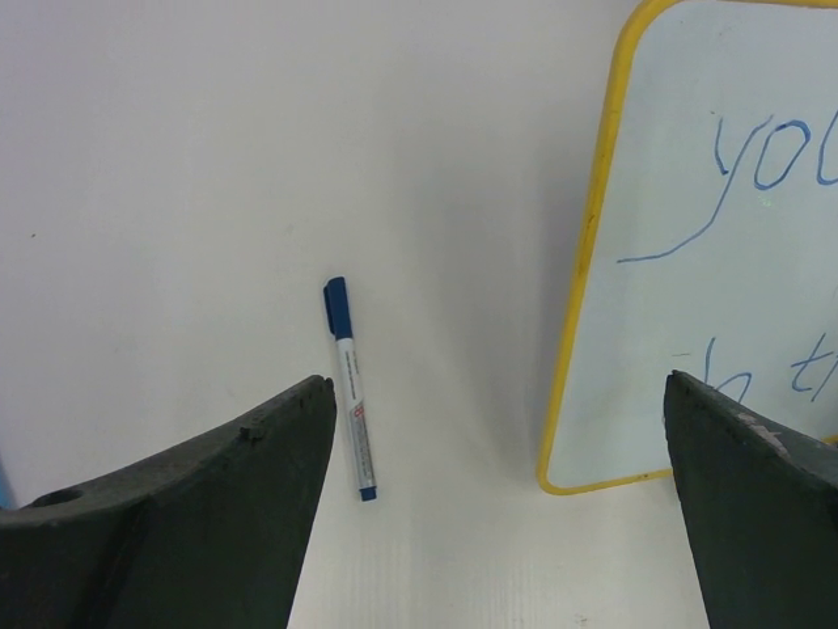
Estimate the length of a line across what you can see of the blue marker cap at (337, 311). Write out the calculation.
Physical size ≈ 4.1 cm
Opposite edges: (332, 277), (342, 338)
Size in pixels = sqrt((342 - 332)^2 + (338 - 277)^2) = 62 px
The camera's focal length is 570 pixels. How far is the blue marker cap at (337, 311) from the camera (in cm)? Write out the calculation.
Depth = focal length * physical size / size in pixels = 570 * 4.1 / 62 = 37.7 cm
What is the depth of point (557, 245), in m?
0.43
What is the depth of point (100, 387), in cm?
32.1
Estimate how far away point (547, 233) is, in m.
0.43
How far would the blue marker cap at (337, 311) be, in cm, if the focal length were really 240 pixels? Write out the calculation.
Depth = focal length * physical size / size in pixels = 240 * 4.1 / 62 = 15.9 cm
